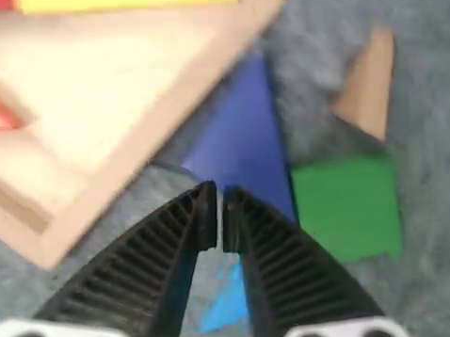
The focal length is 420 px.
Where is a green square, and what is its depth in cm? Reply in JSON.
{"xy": [346, 206], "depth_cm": 15.0}
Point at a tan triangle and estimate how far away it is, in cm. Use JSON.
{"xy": [369, 88], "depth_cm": 14.2}
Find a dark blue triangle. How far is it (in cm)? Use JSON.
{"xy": [244, 137], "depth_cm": 14.5}
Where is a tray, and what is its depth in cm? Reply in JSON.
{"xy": [248, 3], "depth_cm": 14.2}
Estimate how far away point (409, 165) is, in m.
0.16
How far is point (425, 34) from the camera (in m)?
0.15
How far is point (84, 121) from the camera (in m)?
0.14
